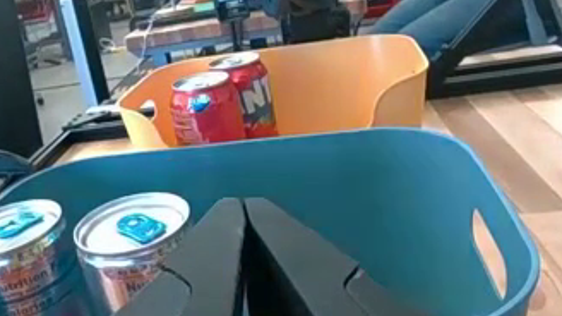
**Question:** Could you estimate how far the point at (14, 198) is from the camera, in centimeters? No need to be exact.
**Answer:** Approximately 33 cm.

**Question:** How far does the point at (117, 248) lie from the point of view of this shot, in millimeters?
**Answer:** 223 mm, roughly.

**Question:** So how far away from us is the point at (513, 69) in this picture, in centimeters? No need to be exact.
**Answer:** Depth: 77 cm.

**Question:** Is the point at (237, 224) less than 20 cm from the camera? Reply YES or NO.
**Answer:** YES

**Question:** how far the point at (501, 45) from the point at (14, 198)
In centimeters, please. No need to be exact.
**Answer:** roughly 73 cm

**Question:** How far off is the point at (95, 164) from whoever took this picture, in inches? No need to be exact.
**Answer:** It's roughly 15 in from the lens.

